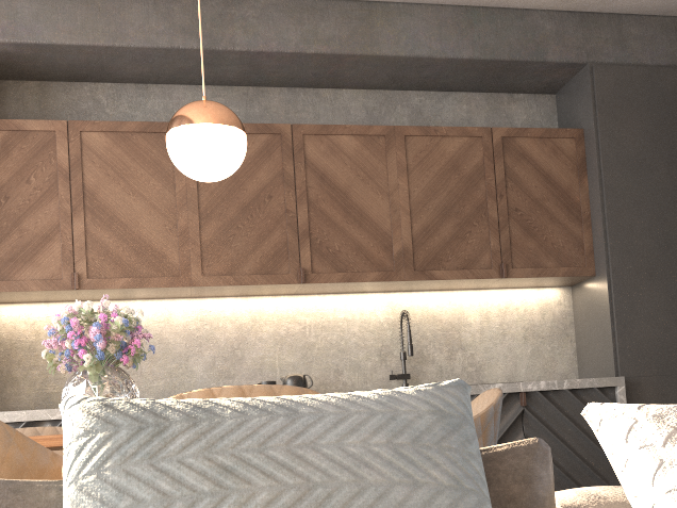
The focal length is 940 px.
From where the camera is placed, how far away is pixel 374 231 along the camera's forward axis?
16.9 ft

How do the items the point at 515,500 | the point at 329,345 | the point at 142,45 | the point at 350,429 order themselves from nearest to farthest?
1. the point at 350,429
2. the point at 515,500
3. the point at 142,45
4. the point at 329,345

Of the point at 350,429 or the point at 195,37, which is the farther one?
the point at 195,37

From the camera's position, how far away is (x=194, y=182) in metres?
5.05

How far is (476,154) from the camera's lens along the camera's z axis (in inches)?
211

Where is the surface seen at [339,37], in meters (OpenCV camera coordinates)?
(0.01, -1.13, 5.20)

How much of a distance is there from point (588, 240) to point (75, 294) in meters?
2.82

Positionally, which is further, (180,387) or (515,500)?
(180,387)

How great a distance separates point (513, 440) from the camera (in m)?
4.83

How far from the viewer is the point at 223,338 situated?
5.25m

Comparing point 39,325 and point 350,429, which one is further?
point 39,325

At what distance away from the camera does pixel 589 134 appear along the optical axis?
5.42m

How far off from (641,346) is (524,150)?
130 cm

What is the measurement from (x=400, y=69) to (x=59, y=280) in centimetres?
217

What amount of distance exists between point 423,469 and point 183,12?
436 cm

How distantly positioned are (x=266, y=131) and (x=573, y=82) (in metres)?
1.87

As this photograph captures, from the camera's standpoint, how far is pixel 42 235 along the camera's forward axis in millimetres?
4865

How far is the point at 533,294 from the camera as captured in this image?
561 cm

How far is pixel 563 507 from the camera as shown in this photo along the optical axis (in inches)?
53.5

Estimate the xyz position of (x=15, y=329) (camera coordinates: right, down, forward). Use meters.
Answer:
(-1.69, 0.41, 5.08)

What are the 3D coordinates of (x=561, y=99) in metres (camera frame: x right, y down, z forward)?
(1.36, -0.94, 5.81)

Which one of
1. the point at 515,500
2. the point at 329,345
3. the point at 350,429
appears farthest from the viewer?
the point at 329,345

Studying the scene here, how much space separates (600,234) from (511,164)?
0.64m
